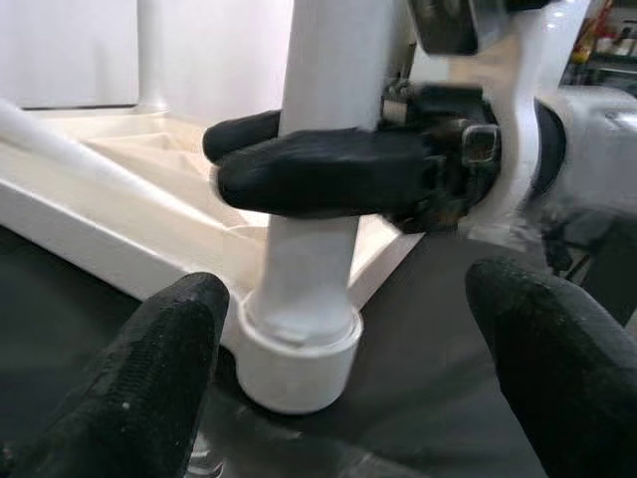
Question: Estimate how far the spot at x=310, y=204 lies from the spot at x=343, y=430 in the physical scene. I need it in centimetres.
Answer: approximately 11.3cm

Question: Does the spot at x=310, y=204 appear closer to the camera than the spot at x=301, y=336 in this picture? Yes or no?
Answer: yes

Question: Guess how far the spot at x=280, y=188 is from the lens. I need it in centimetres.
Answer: approximately 11.0cm

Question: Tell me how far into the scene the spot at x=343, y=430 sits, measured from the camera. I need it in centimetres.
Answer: approximately 17.7cm

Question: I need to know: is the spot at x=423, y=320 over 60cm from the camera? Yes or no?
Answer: no

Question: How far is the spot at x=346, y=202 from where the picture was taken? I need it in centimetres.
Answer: approximately 11.9cm

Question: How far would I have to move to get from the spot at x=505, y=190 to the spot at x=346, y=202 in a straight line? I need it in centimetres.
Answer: approximately 6.8cm

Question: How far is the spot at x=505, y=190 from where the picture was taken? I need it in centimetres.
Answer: approximately 14.9cm

